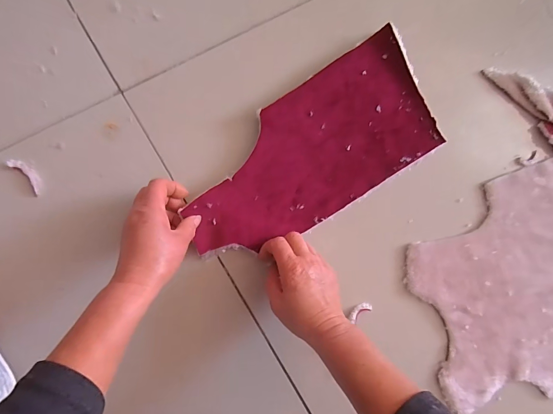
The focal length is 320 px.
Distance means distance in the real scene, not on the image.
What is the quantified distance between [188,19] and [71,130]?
192 millimetres

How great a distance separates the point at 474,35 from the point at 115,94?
1.569ft

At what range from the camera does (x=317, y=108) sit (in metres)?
0.40

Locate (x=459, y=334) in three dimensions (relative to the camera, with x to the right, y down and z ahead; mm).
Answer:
(246, 172, 434)

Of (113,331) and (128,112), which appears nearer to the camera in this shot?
(113,331)

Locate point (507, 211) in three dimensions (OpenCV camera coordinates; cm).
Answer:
(31.6, 0.7, 44.2)

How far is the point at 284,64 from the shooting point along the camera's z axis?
15.80 inches

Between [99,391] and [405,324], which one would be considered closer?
[99,391]

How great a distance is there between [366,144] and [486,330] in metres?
0.31

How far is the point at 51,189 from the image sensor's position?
375 millimetres

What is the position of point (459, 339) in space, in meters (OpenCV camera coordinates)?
(0.247, 0.180, 0.435)

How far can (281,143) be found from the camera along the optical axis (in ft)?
1.30

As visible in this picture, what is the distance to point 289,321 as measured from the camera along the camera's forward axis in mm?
341

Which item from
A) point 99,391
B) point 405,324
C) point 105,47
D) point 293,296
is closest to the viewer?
point 99,391

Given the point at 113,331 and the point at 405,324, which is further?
the point at 405,324

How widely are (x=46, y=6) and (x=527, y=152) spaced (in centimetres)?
64.0

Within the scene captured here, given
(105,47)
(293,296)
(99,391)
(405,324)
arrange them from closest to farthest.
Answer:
(99,391), (293,296), (105,47), (405,324)

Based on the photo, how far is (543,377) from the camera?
0.45 m

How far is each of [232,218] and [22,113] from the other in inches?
10.49

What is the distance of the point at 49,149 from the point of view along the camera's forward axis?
373 mm

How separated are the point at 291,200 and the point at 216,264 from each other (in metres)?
0.13

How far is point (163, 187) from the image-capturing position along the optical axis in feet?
1.13

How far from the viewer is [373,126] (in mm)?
411
